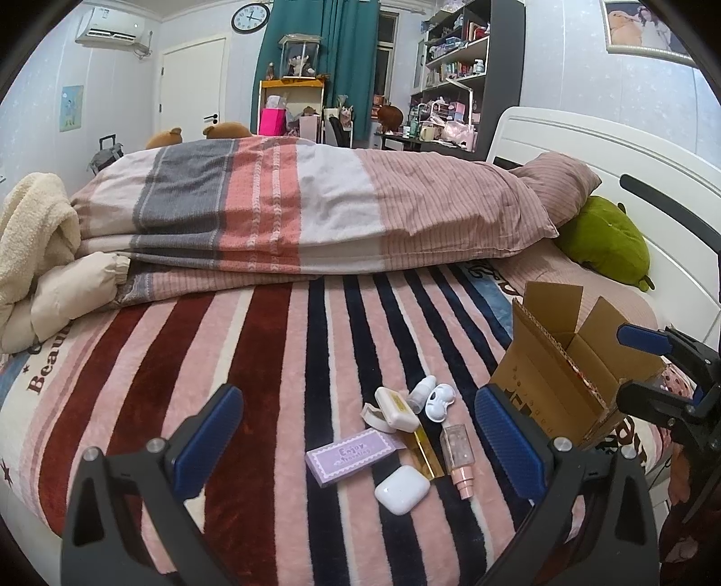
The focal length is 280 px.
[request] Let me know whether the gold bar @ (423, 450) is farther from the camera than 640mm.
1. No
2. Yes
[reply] 1
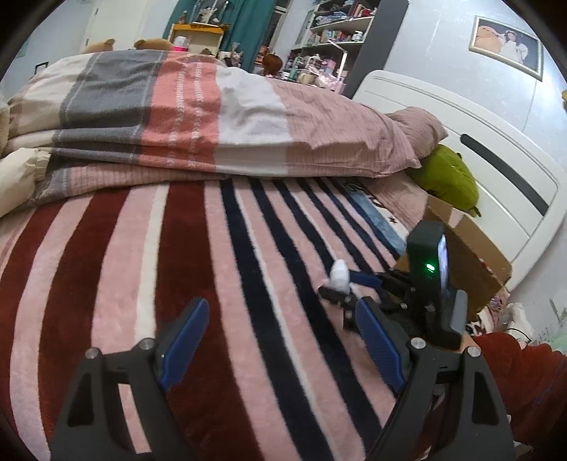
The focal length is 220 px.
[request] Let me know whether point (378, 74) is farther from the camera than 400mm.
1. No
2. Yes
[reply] 2
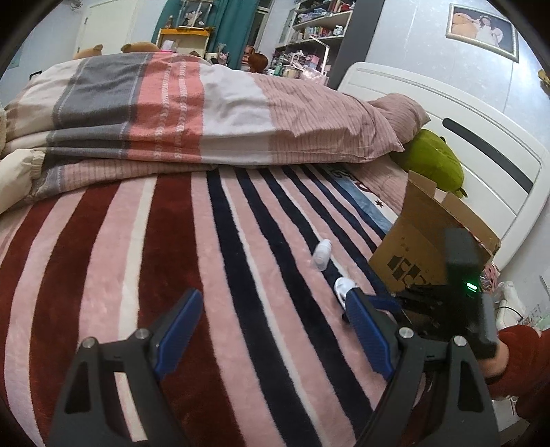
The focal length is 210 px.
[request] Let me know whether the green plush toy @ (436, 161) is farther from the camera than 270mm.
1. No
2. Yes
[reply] 2
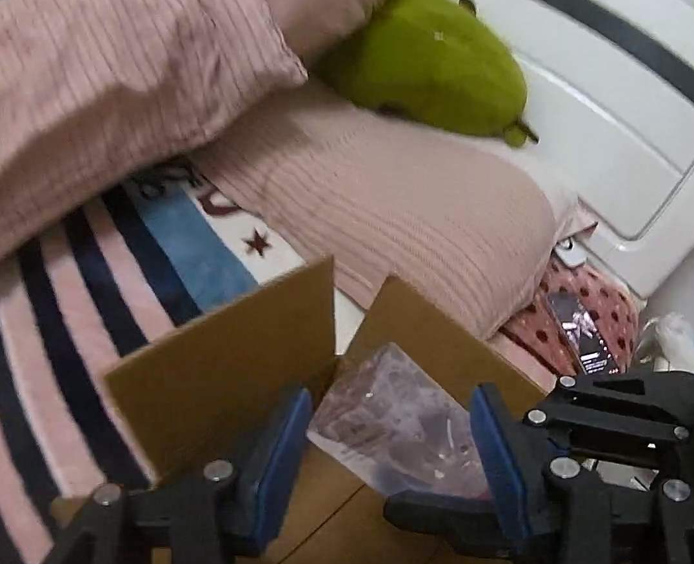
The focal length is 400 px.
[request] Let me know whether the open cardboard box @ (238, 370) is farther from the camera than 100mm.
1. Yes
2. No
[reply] 1
